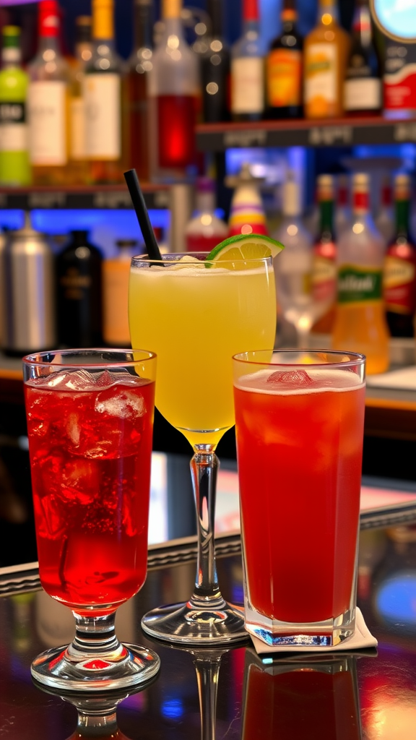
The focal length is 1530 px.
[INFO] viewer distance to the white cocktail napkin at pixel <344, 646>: 79.7 centimeters
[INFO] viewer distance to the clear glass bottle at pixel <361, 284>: 203.6 centimeters
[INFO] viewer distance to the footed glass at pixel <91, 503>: 76.5 centimeters
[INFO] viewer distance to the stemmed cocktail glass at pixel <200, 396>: 89.9 centimeters
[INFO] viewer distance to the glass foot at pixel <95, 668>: 76.8 centimeters
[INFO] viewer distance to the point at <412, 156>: 229.0 centimeters
